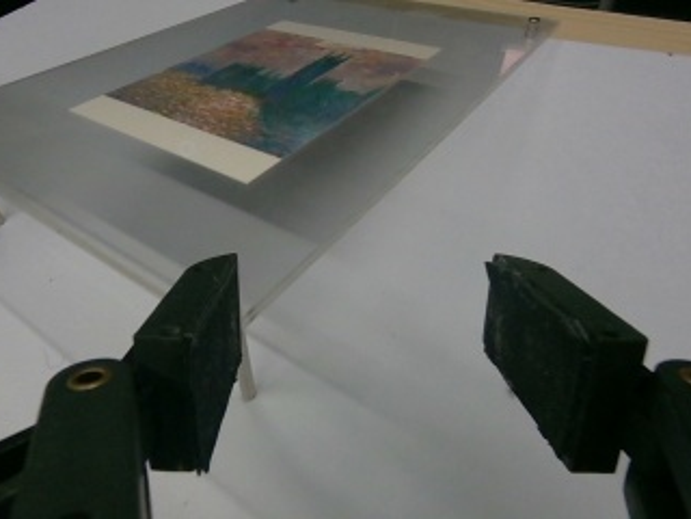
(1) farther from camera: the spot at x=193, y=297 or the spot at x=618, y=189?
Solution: The spot at x=618, y=189 is the farther one.
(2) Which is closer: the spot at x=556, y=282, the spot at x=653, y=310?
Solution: That would be the spot at x=556, y=282.
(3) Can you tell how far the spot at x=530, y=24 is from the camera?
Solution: Maybe 14.6 inches.
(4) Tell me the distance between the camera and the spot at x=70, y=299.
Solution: The camera is 9.2 inches from the spot at x=70, y=299.
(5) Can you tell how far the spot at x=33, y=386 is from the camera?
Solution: About 8.0 inches from the camera.
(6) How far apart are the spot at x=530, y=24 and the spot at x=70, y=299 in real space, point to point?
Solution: Straight line: 14.8 inches.
